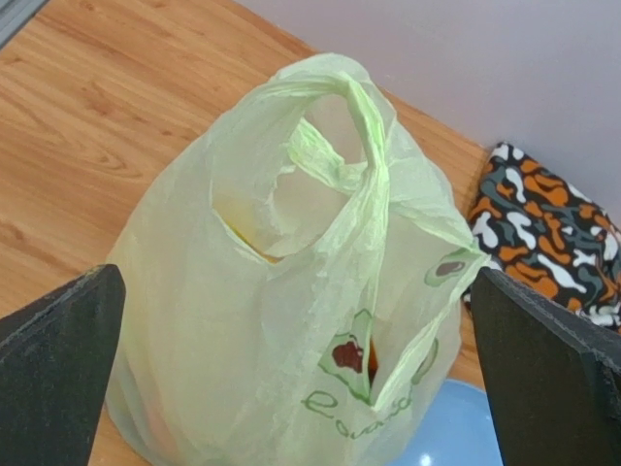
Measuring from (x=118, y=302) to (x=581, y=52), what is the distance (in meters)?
0.766

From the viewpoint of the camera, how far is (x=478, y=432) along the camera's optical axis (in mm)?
633

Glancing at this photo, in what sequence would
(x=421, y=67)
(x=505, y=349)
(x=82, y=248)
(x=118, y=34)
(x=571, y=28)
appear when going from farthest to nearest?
(x=421, y=67), (x=571, y=28), (x=118, y=34), (x=82, y=248), (x=505, y=349)

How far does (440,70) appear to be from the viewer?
82.8cm

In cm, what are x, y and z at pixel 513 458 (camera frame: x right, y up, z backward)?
(4.0, -4.4, -12.5)

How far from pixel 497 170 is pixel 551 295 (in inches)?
7.97

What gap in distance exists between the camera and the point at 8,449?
0.092 m

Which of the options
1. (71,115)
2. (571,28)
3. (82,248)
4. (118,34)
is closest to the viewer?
(82,248)

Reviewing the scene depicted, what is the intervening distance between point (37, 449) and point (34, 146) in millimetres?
519

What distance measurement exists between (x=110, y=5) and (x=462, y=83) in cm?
45.6

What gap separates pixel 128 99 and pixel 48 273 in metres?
0.218

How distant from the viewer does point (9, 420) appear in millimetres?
93

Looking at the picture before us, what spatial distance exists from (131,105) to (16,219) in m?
0.182

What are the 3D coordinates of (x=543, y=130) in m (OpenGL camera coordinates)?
(0.322, 0.142, -0.866)

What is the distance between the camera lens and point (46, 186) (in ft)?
1.804

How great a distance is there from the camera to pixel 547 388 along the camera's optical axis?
0.108m

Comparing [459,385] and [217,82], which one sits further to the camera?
[217,82]

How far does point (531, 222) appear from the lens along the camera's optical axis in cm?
77.0

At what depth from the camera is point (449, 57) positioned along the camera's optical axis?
0.813 m

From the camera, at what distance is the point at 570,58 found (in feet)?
2.555

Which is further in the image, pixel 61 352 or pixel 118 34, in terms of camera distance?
pixel 118 34

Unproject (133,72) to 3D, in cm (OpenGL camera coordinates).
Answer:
(-19.1, 17.3, -66.8)

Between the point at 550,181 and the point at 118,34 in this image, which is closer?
the point at 118,34
